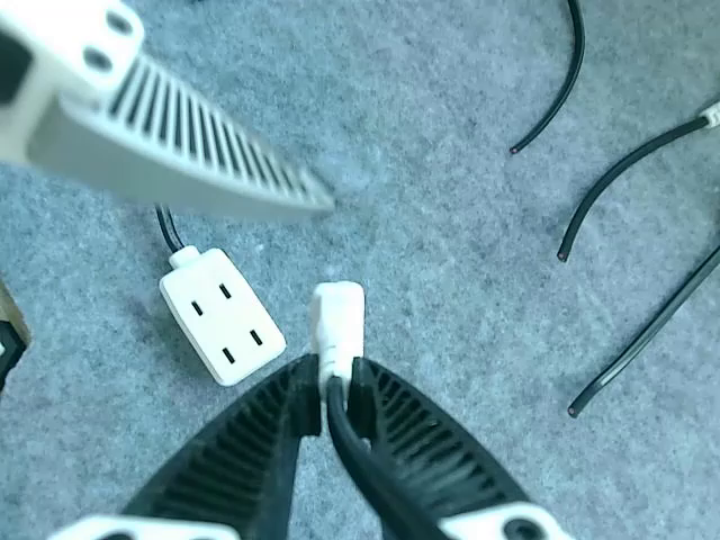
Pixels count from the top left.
Q: Depth ordering question: point (x=224, y=81) in front of point (x=66, y=440) relative to the camera? Reply YES or NO.
A: NO
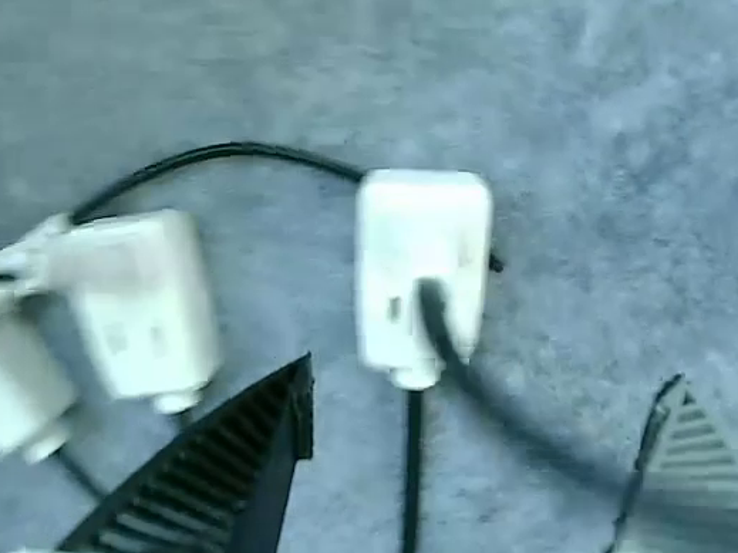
Q: Depth ordering question: point (x=3, y=539) in front of point (x=2, y=449) relative to the camera? Reply YES or NO.
A: NO
